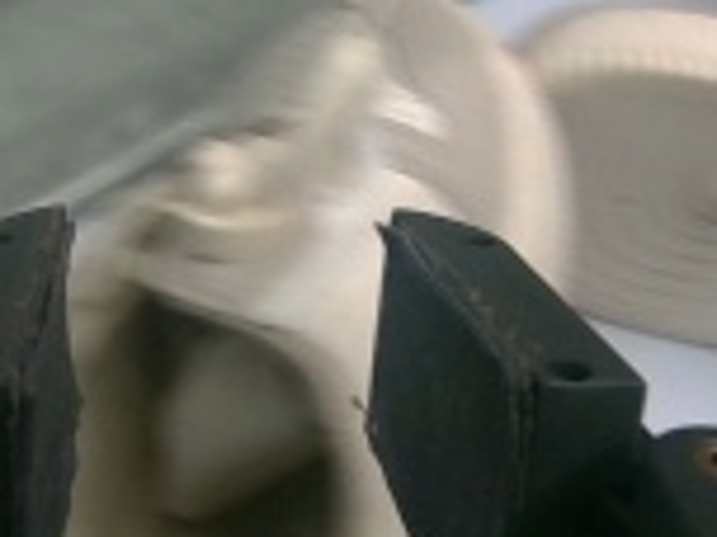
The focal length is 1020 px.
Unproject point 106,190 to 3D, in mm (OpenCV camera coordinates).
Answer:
(-59, -18, 234)

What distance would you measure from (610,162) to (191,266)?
11.9 cm

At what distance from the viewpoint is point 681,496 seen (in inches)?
2.98

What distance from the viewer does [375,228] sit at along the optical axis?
0.138 meters

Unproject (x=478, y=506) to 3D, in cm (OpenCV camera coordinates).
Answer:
(0.9, 1.9, 8.7)

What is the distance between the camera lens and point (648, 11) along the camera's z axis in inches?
8.10

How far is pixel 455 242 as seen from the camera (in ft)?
0.347

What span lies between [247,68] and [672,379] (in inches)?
5.05

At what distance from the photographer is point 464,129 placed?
0.531 feet

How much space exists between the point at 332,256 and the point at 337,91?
0.033m

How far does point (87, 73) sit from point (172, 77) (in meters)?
0.022

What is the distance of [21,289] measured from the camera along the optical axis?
88 millimetres

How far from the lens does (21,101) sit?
0.245 meters

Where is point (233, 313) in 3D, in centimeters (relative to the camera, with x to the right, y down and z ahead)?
(-1.5, 0.5, 11.7)

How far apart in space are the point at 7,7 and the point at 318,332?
18.8 cm

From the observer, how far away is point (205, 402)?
12.9 cm

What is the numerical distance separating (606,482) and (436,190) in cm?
7.6

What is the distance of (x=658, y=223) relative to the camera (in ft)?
0.745
